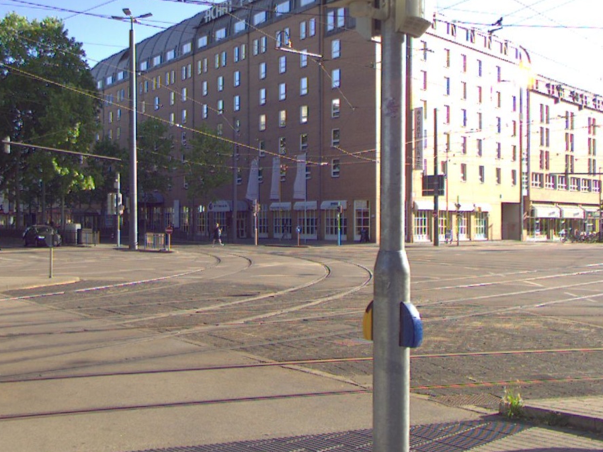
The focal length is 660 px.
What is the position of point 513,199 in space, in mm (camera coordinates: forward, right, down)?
(82988, 24591, -3111)

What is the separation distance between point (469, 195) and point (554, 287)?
58.2 m

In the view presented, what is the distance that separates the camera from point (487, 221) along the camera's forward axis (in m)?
77.2

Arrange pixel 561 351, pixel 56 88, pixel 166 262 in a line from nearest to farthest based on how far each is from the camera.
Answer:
1. pixel 561 351
2. pixel 166 262
3. pixel 56 88

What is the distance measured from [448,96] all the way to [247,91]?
21.4 meters

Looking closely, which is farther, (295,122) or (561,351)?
(295,122)

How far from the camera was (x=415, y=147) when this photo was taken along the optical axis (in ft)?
212

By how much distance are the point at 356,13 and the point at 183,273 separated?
54.7 feet

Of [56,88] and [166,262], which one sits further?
[56,88]

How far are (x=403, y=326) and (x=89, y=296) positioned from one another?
6.56 meters

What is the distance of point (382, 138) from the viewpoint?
2.87 m

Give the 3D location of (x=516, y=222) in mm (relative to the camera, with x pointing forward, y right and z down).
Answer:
(82806, 24919, -459)

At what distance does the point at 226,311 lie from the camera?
11820 millimetres

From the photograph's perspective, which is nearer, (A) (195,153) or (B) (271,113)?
(A) (195,153)

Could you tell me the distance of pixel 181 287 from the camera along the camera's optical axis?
15.5m

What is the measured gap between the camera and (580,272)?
73.5 ft

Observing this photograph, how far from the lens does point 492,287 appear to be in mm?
17007

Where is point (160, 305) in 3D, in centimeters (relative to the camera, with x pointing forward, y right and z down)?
(1232, -268, 145)

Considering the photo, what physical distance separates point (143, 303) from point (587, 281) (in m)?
12.5

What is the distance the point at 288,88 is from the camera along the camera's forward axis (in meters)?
69.0

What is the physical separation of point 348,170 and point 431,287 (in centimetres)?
4708

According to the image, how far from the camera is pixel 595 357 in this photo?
28.7 ft

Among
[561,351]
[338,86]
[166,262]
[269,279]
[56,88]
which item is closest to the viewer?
[561,351]
